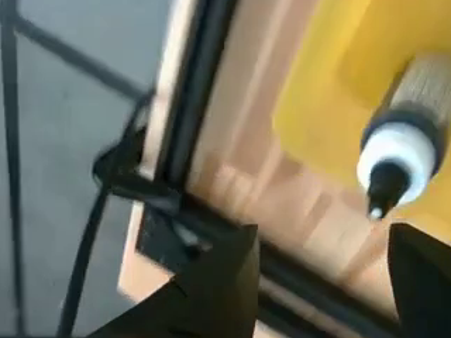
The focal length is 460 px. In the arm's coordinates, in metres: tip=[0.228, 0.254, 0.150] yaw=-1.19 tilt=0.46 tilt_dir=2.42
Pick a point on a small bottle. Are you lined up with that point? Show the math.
Small bottle: at (405, 155)
Where the gripper would land: (408, 90)
Gap right in the picture ≈ 0.006 m
Gap up in the picture ≈ -0.013 m
Picture right, in the arm's axes = (cos(yaw), sin(yaw)) = (cos(-1.19), sin(-1.19)) = (0.372, -0.928)
Picture up, in the arm's axes = (-sin(yaw), cos(yaw)) = (0.928, 0.372)
Move = gap right × picture right + gap up × picture up = 0.006 × (0.372, -0.928) + (-0.013) × (0.928, 0.372) = (-0.010, -0.010) m
New position = tip + move = (0.228, 0.254) + (-0.010, -0.010) = (0.218, 0.244) m
Distance to move = √((-0.010)² + (-0.010)²) = 0.014 m
Lined up (within 0.02 m)? 0.014 < 0.02, so yes
